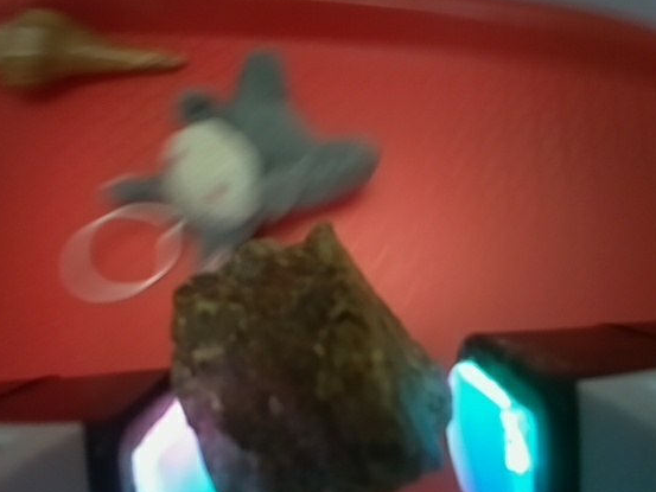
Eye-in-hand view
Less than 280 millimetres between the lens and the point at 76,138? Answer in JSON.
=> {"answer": true}
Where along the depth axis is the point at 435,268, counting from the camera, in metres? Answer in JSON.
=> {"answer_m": 0.150}
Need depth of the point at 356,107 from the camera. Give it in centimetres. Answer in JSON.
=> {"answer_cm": 16.2}
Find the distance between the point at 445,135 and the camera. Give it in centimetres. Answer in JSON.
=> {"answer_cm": 16.1}
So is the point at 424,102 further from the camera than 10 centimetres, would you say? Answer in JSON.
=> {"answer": true}
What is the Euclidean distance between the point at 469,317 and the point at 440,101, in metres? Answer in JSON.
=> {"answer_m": 0.090}
